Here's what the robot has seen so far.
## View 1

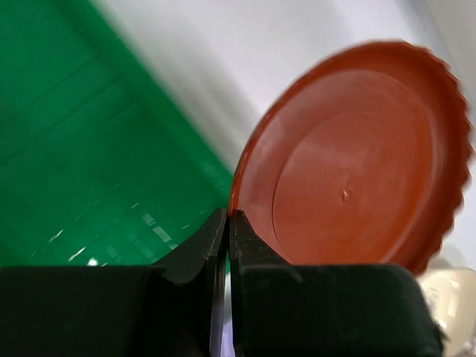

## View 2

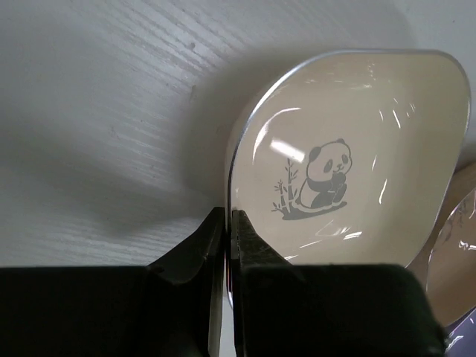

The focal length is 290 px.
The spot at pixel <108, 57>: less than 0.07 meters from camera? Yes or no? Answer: No.
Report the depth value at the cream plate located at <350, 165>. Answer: 0.174 meters.
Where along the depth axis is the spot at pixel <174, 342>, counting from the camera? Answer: 0.053 meters.
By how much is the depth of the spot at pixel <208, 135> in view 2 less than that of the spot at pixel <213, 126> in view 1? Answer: 0.192 meters.
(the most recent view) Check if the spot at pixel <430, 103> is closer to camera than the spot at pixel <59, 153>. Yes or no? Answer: No.
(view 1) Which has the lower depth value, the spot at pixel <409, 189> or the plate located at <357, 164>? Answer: The plate located at <357, 164>.
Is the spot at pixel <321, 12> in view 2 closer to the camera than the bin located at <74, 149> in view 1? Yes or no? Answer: Yes.
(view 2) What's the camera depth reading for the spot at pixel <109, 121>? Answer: 0.115 meters.
